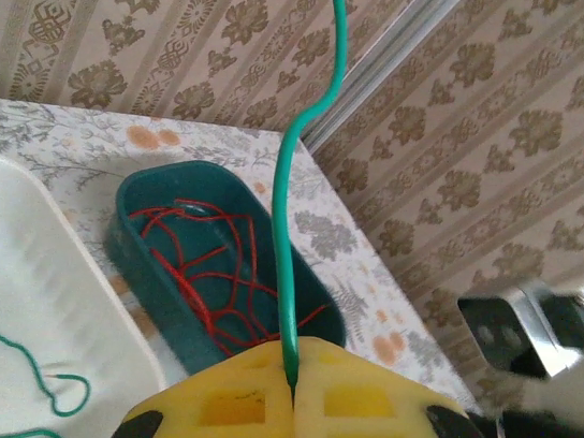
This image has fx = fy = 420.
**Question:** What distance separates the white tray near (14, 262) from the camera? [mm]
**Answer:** ~316 mm

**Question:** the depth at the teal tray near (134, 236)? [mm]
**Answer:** ~329 mm

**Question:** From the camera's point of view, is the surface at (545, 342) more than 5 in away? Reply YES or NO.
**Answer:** YES

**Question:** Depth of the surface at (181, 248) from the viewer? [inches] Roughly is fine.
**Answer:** ~17 in

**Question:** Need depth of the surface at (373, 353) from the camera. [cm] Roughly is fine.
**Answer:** ~54 cm

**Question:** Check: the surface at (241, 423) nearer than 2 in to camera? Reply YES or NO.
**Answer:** NO

